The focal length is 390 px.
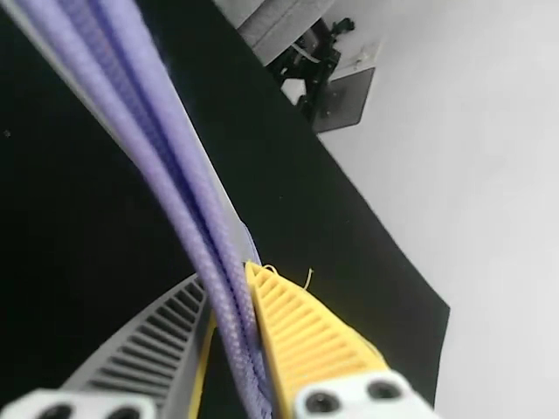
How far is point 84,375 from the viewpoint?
0.08 meters

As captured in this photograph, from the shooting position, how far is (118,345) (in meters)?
0.09

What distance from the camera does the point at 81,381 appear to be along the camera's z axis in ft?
0.24

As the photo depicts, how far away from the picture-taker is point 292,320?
0.320 feet

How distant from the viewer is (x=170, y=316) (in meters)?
0.10

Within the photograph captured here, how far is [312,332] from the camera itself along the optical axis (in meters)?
0.09

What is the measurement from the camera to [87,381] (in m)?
0.07

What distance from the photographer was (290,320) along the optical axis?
98mm

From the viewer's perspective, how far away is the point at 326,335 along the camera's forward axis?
9.1 centimetres
